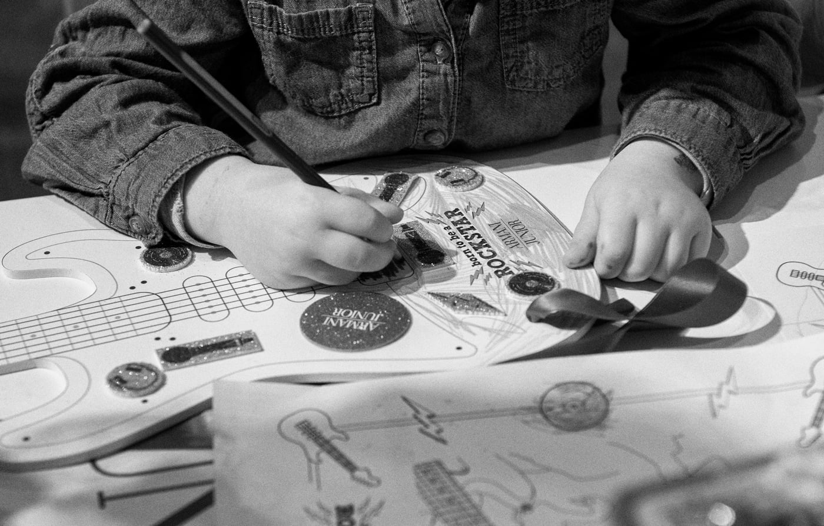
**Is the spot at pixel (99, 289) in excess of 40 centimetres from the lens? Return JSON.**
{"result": true}

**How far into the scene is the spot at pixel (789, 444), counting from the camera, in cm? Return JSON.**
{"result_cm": 57.7}

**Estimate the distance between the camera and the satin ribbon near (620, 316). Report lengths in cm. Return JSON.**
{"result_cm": 65.0}

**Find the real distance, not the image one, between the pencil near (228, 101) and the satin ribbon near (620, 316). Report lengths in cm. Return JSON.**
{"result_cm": 22.8}

